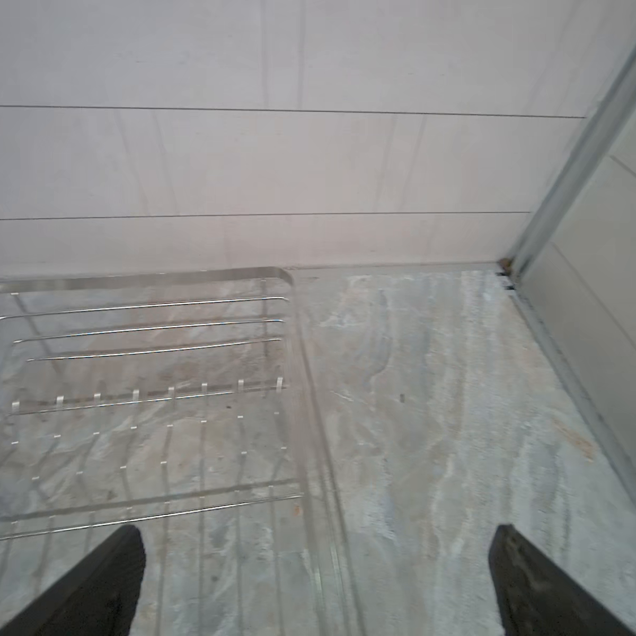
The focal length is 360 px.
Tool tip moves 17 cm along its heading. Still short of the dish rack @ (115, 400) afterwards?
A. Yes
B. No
A. Yes
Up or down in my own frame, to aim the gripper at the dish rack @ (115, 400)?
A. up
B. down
B. down
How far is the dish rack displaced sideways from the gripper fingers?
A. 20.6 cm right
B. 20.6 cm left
B. 20.6 cm left
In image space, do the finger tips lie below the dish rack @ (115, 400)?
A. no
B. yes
B. yes
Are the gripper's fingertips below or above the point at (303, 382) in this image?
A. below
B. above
A. below
